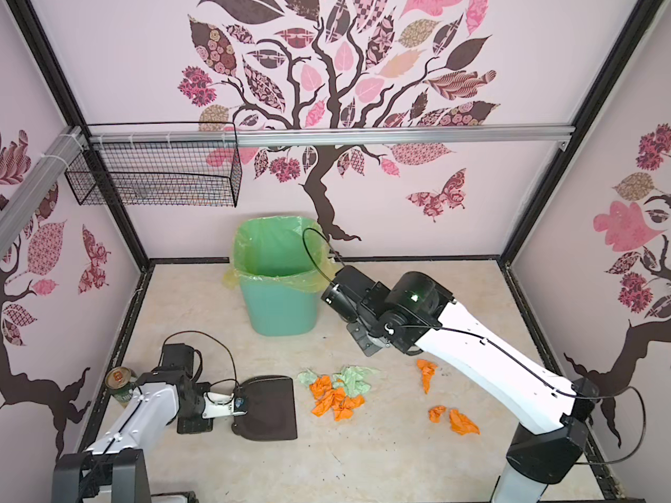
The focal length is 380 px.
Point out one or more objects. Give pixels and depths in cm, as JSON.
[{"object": "small green paper scrap", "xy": [309, 375], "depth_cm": 95.6}, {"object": "large orange paper clump", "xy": [331, 399], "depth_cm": 92.1}, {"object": "small orange scrap front", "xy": [434, 414], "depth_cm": 89.7}, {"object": "black wire mesh basket", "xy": [202, 171], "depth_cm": 80.9}, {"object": "orange scrap", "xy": [459, 422], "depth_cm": 87.9}]
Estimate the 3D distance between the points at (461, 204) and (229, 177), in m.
0.71
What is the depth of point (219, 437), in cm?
88.6
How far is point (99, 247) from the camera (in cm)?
102.4
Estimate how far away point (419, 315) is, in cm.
45.3
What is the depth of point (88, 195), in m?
0.90
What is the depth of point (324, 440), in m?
0.88
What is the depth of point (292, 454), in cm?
85.6
